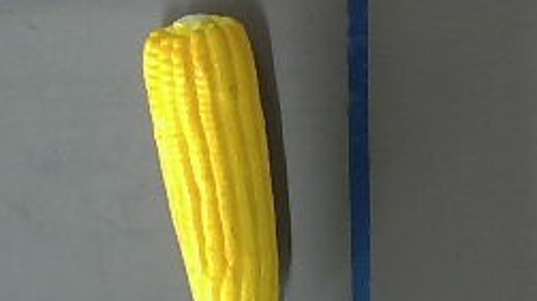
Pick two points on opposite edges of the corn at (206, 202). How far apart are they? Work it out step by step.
Real size ≈ 4.7 cm
Opposite edges: (169, 209), (270, 192)
Apparent size = sqrt((270 - 169)^2 + (209 - 192)^2) = 102 px
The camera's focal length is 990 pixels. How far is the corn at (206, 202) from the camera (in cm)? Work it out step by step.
Depth = focal length * real size / apparent size = 990 * 4.7 / 102 = 45.6 cm
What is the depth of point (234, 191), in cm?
44.6
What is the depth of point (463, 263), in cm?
50.1
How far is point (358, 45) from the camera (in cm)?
47.9
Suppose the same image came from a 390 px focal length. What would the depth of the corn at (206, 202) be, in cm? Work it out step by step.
Depth = focal length * real size / apparent size = 390 * 4.7 / 102 = 18.0 cm
